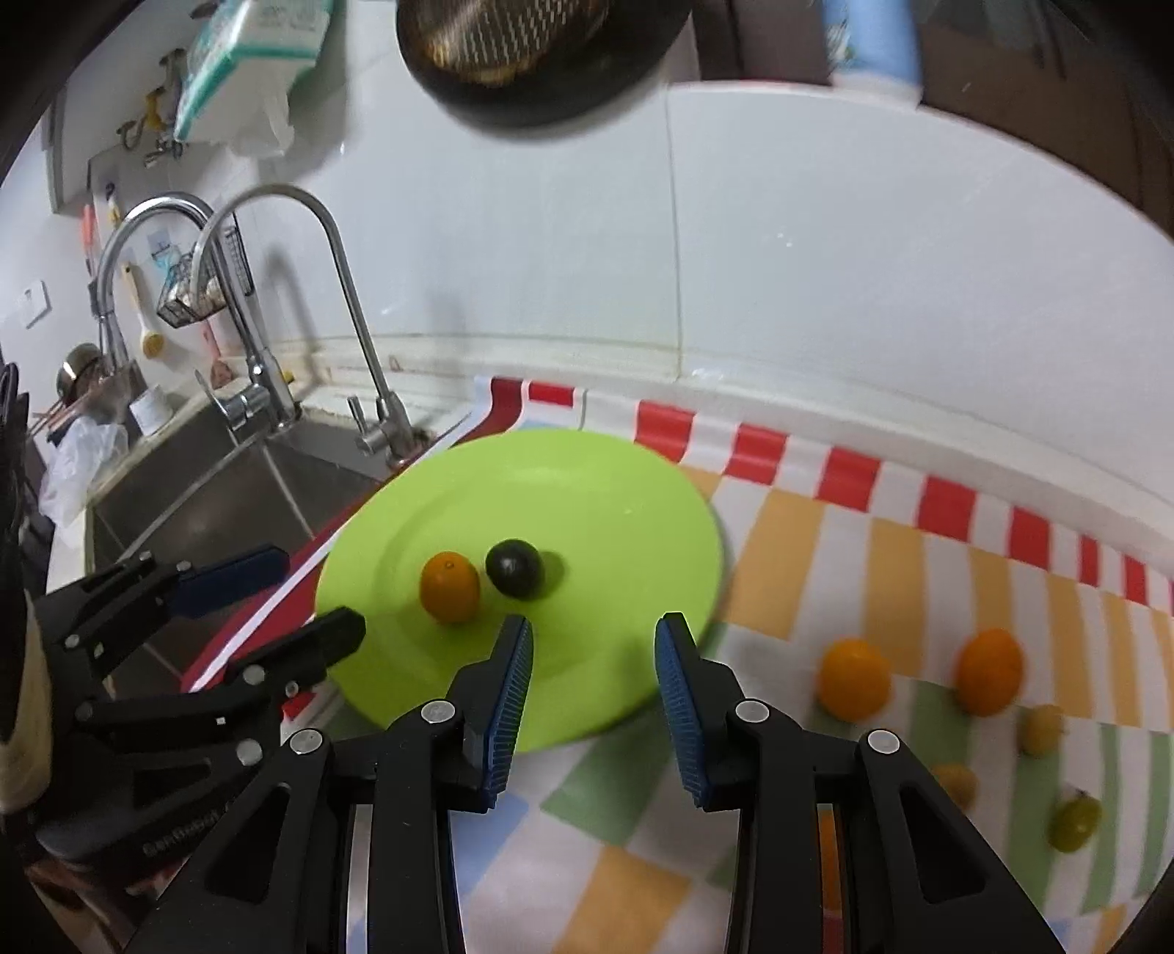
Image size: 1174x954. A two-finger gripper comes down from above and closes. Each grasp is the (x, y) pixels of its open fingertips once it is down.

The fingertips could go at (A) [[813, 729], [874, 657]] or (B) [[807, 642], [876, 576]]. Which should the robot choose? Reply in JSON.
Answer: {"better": "A", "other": "misses"}

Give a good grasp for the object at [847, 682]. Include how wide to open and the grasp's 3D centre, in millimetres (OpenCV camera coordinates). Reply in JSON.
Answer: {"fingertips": [[798, 735], [883, 650]], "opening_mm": 61, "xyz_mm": [108, 80, 161]}

